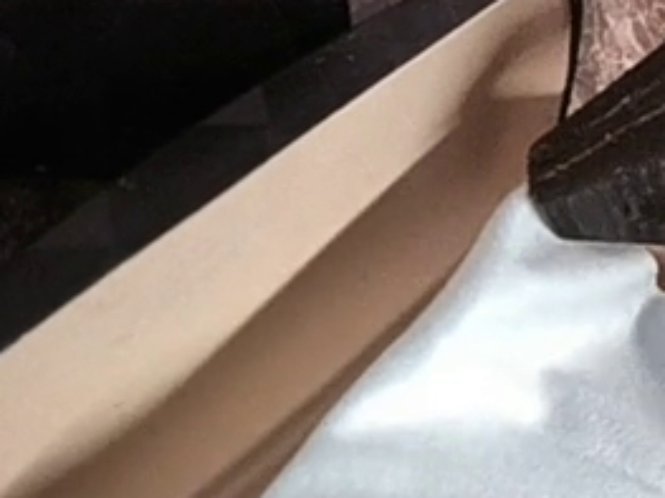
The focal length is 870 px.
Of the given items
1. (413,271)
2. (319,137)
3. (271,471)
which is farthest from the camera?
(413,271)

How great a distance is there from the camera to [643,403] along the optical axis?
4.81 inches

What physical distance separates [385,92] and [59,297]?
5.4 cm

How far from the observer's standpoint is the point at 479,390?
4.73 inches

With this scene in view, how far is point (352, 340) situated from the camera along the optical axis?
0.15 meters

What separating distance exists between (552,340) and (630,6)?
149mm

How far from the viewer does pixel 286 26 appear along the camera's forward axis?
0.407 ft

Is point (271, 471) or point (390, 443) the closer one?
point (390, 443)

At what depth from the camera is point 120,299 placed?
9.6cm

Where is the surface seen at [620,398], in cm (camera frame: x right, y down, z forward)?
(4.3, 2.1, 12.3)

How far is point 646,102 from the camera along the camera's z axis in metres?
0.13

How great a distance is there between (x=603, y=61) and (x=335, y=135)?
13.7 centimetres

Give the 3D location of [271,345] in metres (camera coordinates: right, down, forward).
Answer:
(-0.009, 0.015, 0.135)

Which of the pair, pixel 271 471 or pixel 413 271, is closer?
pixel 271 471

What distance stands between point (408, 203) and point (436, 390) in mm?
45

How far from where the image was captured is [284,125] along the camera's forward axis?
105 mm

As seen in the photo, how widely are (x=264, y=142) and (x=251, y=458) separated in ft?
0.18

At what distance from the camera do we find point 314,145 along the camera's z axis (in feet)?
0.36

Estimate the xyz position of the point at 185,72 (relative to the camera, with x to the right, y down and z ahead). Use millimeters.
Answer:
(-21, -26, 126)

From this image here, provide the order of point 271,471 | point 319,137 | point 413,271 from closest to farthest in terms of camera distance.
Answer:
point 319,137
point 271,471
point 413,271

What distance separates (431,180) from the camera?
15.6 cm
